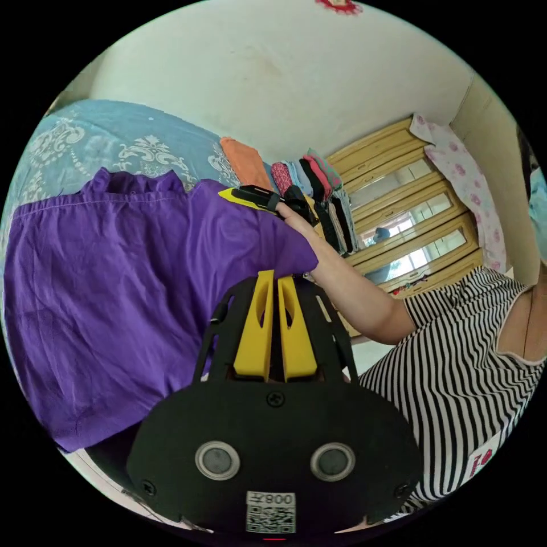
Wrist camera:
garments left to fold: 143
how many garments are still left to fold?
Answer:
143 garments
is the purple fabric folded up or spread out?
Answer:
mostly spread out
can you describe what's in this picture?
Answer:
a fisheye view of a bedroom where someone in a black and white striped top uses a yellow and black gripper on purple fabric over a blue patterned bed, with a pile of clothes and a wooden wardrobe behind.
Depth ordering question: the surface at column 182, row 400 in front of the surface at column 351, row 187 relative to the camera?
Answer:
Yep
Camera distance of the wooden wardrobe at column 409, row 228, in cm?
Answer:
117.0
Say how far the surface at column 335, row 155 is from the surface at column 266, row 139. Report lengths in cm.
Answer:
82.7
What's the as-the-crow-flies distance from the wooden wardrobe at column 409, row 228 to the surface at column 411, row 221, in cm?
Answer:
7.0
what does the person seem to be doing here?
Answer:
they seem to be handling a purple garment on the bed, probably to fold it.
